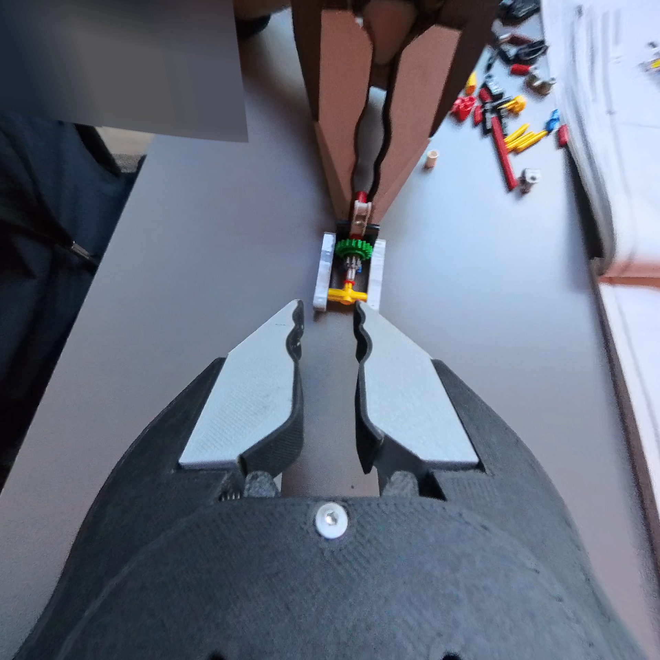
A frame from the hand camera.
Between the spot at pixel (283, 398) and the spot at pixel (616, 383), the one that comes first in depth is the spot at pixel (283, 398).
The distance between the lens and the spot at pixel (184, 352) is 17.8 cm.
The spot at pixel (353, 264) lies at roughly 16.3 cm from the camera.
